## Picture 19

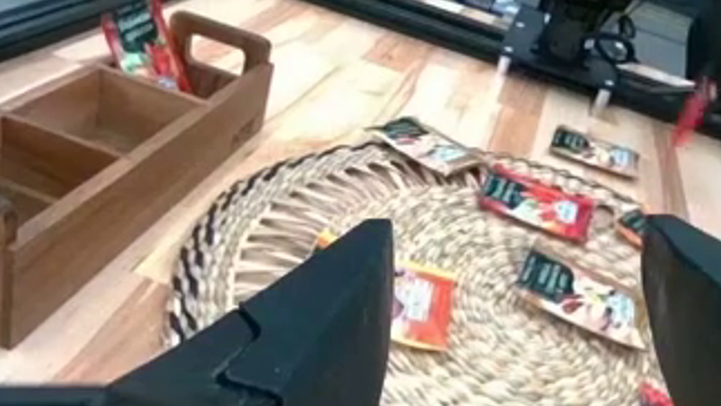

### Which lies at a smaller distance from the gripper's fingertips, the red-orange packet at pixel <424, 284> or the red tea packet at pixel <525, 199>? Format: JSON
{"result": "red-orange packet"}

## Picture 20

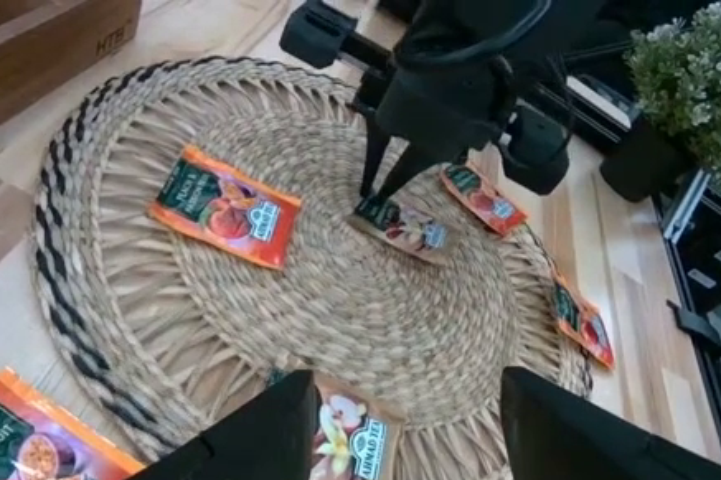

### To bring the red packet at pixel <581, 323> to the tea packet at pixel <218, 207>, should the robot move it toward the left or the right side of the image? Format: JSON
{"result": "left"}

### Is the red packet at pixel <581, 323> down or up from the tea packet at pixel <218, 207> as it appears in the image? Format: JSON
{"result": "down"}

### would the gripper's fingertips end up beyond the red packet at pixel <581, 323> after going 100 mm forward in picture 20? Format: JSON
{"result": false}

